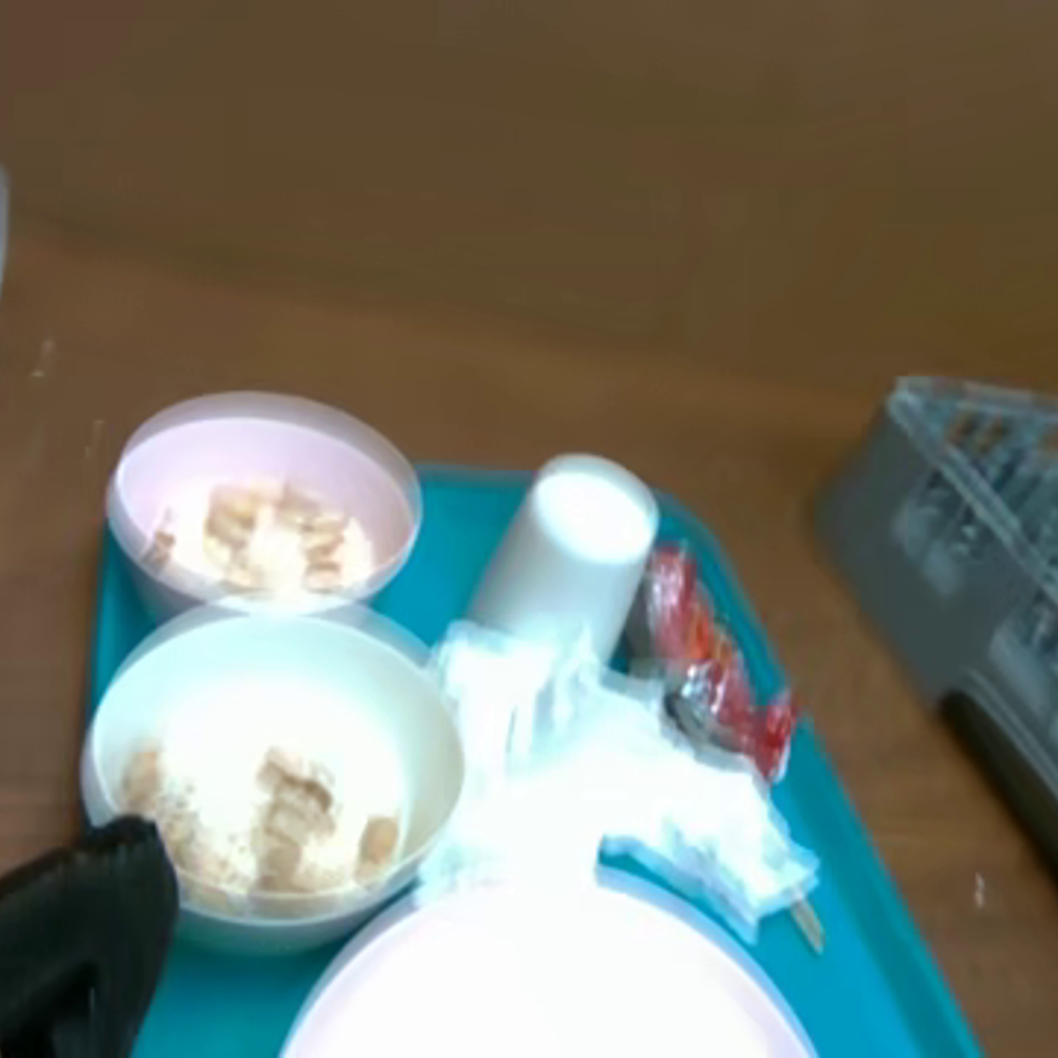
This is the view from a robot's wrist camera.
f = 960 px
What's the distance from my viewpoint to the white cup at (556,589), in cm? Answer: 39.6 centimeters
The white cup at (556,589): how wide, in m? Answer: 0.059 meters
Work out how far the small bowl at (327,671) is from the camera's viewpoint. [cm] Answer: 35.4 centimeters
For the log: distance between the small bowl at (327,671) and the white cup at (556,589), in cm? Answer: 9.6 centimeters
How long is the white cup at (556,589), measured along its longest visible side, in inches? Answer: 3.3 inches
